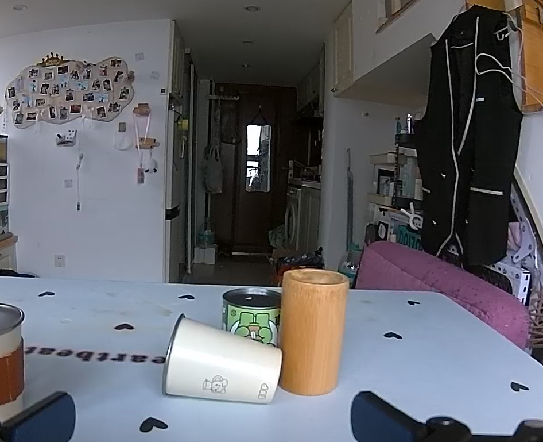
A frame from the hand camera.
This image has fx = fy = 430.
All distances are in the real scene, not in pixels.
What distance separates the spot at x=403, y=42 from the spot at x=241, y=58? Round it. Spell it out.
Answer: two hundred thirty-four centimetres
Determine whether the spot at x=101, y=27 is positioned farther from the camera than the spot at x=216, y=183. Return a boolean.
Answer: false
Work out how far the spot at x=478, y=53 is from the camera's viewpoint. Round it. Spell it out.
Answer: ninety-one centimetres
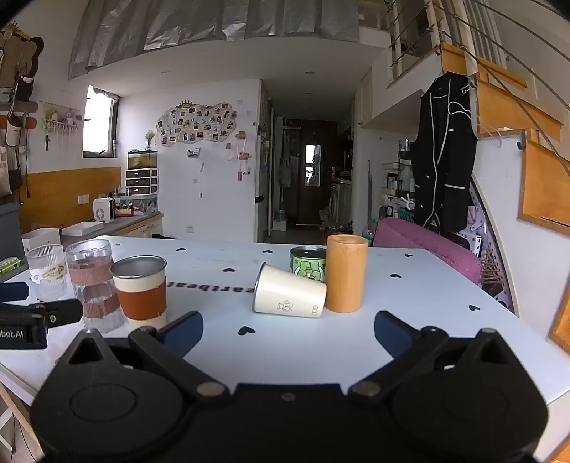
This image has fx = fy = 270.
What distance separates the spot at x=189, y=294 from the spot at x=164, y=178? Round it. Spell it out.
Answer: two hundred sixty centimetres
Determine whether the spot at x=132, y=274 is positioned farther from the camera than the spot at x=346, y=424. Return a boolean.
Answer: true
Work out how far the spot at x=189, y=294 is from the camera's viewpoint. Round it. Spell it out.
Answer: forty-six centimetres
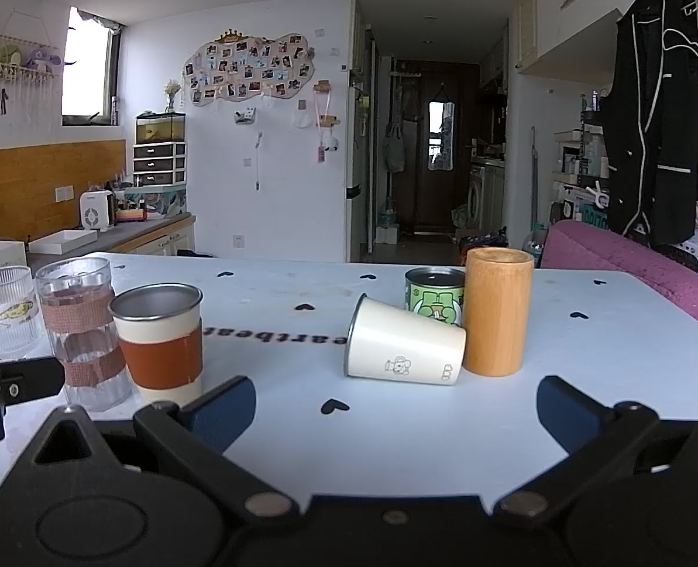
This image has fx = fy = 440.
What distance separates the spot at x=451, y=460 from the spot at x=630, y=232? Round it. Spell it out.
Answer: ninety-five centimetres
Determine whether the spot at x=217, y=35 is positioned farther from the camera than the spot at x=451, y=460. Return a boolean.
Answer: true
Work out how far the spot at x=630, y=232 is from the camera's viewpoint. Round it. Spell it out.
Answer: ninety-five centimetres
